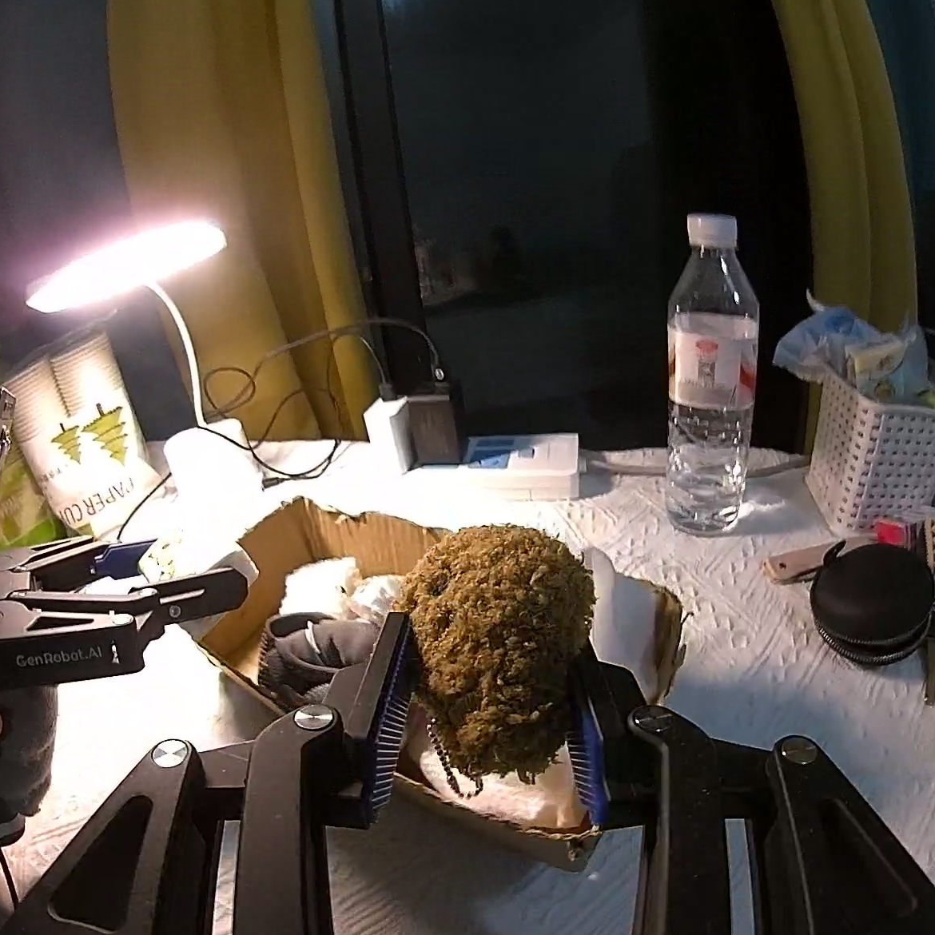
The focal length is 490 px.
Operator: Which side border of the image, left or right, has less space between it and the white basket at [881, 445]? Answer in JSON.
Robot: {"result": "right"}
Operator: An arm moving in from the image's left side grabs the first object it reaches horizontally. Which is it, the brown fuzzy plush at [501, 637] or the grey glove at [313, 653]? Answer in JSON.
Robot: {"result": "the grey glove"}
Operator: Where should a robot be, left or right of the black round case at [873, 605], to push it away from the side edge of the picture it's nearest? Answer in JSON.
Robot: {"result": "right"}
